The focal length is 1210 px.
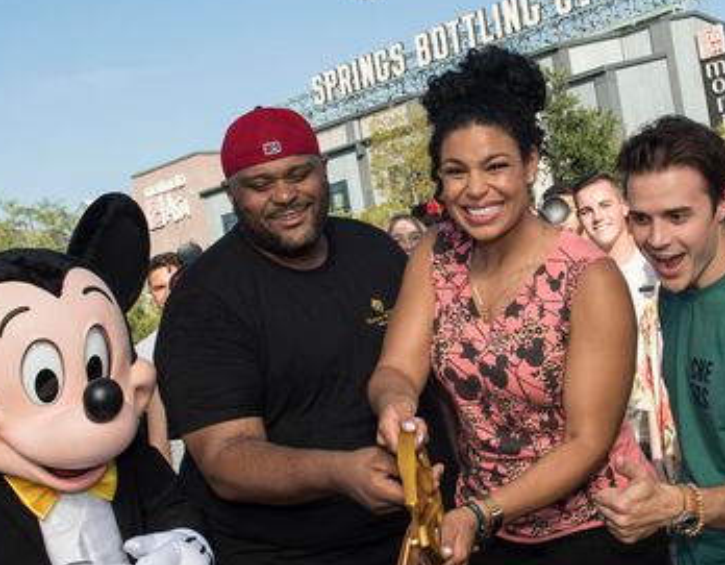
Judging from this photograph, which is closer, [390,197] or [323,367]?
[323,367]

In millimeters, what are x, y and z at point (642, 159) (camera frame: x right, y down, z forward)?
(619, -272, 2645)

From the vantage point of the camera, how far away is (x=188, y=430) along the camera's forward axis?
2588 millimetres

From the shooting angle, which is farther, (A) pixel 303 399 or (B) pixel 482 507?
(A) pixel 303 399

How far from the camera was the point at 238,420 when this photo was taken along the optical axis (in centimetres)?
255

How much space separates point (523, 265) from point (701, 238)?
416 millimetres

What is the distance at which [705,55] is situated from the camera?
44.1 metres

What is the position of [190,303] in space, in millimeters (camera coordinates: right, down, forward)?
(-372, 46, 2673)

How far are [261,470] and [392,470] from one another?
391mm

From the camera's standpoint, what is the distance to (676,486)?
229 centimetres

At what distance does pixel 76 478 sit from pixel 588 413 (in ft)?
3.87

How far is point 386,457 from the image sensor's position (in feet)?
7.10

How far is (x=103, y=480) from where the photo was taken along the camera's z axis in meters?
2.85

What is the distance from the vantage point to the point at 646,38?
46.5 metres

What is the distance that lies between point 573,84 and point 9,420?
4388cm

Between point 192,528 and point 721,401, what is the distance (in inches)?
47.7

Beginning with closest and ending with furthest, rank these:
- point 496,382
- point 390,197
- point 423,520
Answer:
1. point 423,520
2. point 496,382
3. point 390,197

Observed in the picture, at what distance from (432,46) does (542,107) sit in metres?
55.5

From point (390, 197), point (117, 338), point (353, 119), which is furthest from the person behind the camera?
point (353, 119)

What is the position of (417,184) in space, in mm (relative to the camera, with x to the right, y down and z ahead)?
(1730, -3051, 37832)

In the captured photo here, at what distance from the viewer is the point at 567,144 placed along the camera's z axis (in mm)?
36836

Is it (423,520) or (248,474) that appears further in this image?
(248,474)

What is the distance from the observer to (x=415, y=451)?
203 centimetres
